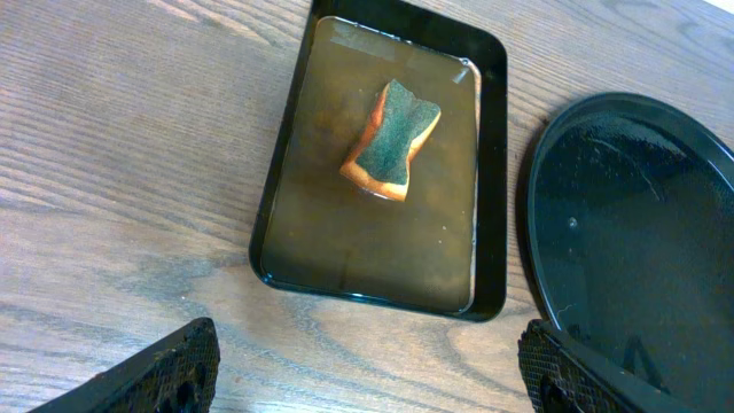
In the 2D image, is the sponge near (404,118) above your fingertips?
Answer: yes
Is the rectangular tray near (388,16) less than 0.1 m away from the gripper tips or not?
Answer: no
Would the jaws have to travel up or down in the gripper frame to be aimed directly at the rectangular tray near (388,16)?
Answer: up
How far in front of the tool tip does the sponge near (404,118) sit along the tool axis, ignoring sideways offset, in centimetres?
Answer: approximately 23.5 cm
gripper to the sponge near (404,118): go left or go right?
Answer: right
